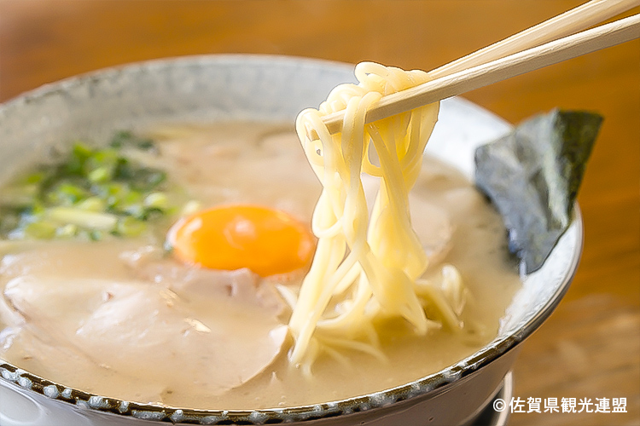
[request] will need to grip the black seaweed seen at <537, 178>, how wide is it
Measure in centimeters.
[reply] 4
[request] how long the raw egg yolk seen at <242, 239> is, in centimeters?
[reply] 4
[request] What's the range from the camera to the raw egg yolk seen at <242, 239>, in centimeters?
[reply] 29
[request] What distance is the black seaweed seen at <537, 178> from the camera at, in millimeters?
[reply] 297
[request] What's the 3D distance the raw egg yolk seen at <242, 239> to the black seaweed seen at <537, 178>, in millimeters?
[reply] 89
